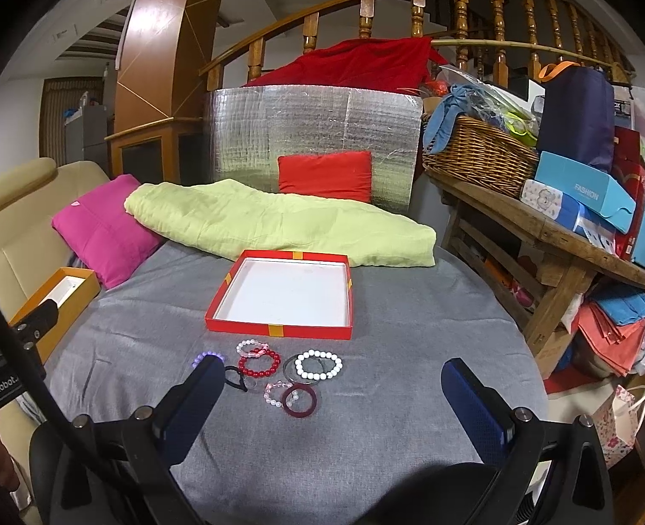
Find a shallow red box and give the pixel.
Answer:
(280, 331)

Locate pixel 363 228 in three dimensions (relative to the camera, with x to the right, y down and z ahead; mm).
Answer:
(109, -93, 695)

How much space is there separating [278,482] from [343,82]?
1.27 metres

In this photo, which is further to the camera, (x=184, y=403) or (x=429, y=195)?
(x=429, y=195)

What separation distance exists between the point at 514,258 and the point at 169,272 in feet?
3.63

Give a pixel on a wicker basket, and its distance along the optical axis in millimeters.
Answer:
(479, 160), 666 millimeters

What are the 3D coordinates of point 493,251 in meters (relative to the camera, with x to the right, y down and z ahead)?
(0.658, -0.055, 0.854)

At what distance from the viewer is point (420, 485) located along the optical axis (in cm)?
21.4

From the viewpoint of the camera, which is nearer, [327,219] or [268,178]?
[327,219]

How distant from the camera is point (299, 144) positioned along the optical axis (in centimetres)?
109.4

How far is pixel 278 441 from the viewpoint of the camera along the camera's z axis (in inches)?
10.53

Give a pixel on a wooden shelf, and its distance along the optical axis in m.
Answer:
(552, 237), 0.375 m

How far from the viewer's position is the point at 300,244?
668 mm

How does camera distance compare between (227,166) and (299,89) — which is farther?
(227,166)

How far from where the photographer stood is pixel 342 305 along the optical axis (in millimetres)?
512

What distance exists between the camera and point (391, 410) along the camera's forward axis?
1.019ft

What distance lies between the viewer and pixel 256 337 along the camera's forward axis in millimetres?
428

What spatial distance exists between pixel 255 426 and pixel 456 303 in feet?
1.62

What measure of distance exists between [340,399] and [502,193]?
2.547ft

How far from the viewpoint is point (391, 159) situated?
107.6 cm

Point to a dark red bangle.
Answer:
[299, 400]
